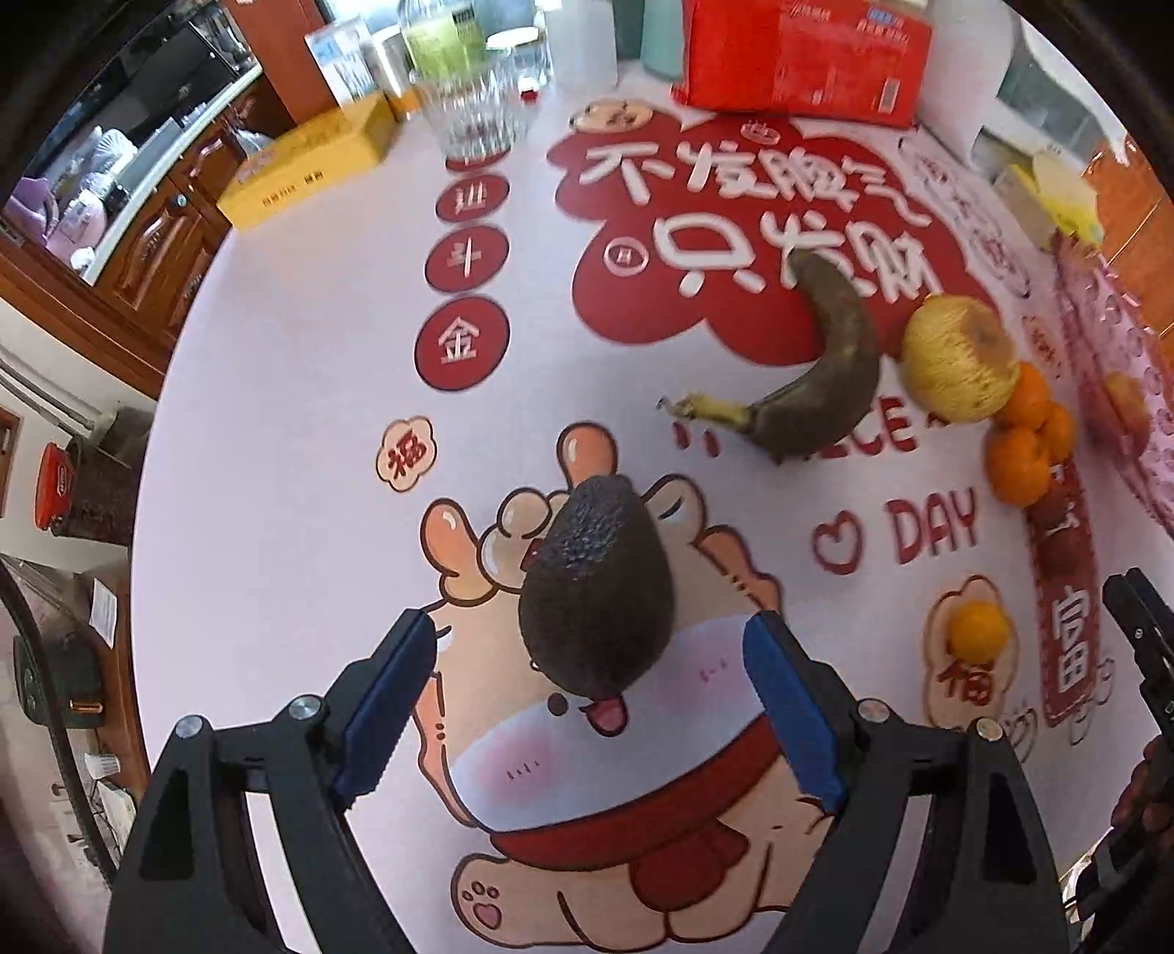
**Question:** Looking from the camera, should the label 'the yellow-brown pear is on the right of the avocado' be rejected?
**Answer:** No.

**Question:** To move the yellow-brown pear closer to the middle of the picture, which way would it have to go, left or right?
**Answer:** Left.

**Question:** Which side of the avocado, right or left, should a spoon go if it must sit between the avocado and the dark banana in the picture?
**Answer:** Right.

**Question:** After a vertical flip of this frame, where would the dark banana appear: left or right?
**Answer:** Right.

